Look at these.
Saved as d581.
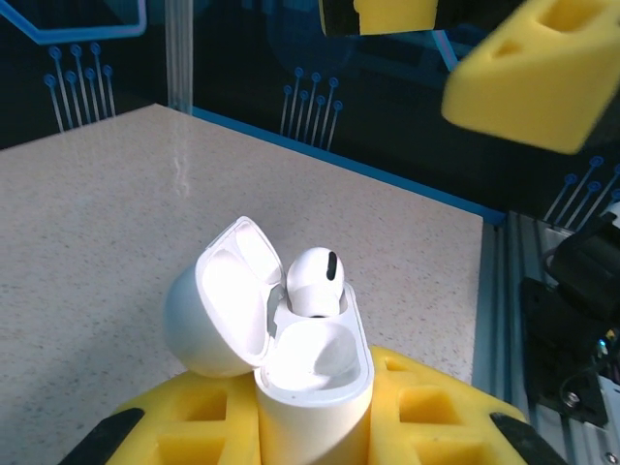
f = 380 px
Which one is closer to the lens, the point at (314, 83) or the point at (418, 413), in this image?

point at (418, 413)

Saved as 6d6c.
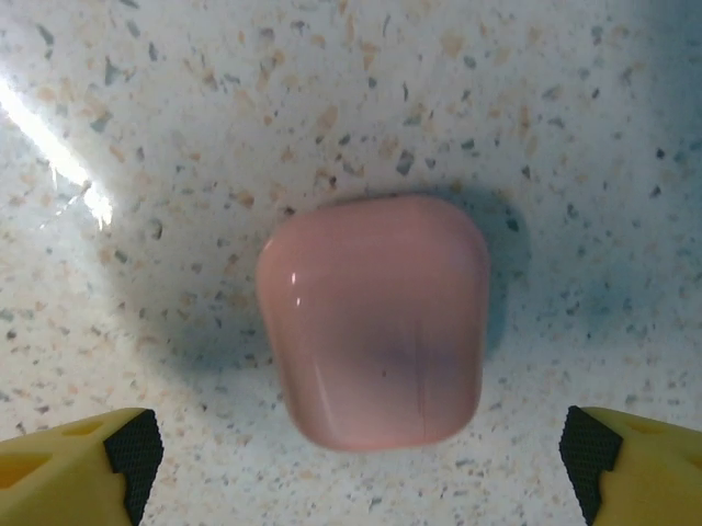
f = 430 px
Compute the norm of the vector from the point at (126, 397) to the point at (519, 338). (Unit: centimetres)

10.2

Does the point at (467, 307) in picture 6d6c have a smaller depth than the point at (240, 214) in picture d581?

yes

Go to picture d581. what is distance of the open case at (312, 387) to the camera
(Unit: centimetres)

6.5

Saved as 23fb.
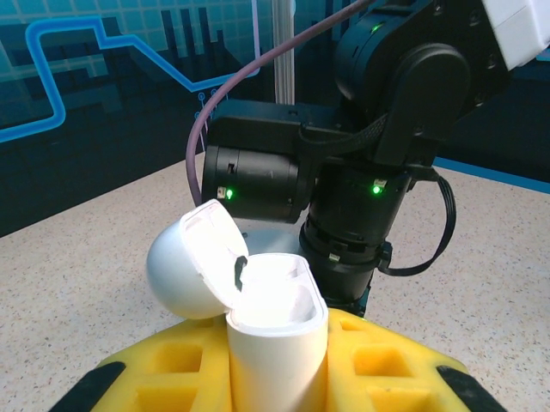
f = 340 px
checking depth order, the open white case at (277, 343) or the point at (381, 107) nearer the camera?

open white case at (277, 343)

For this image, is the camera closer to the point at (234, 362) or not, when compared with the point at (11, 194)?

yes

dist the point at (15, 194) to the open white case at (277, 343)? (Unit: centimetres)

63.0

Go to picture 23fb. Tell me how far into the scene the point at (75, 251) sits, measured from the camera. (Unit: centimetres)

49.0

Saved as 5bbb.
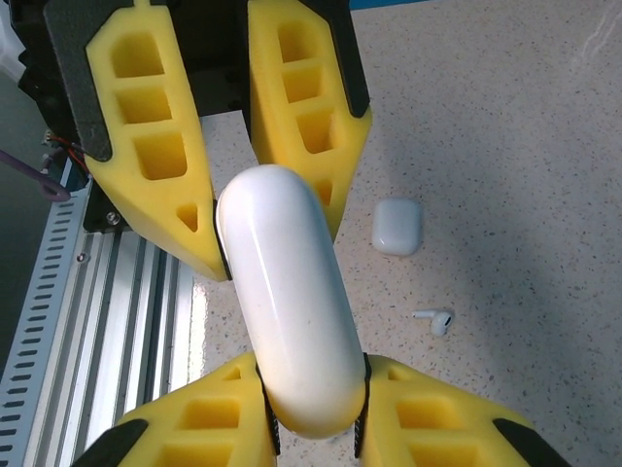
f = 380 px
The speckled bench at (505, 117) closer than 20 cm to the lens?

no

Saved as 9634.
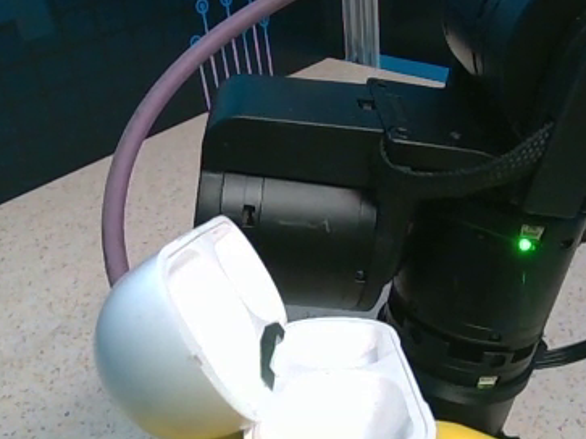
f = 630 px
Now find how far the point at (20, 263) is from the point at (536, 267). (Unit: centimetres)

47.8

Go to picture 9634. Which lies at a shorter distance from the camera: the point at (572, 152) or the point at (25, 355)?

point at (572, 152)

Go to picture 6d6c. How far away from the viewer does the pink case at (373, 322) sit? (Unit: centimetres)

8.0

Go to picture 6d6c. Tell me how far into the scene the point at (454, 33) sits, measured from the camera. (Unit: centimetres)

7.3

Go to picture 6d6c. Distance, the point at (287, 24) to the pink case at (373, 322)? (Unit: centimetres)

5.4

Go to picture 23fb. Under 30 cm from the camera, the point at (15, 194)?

no

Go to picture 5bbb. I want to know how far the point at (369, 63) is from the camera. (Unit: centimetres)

50.4

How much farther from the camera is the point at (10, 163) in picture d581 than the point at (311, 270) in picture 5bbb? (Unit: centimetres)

46.1

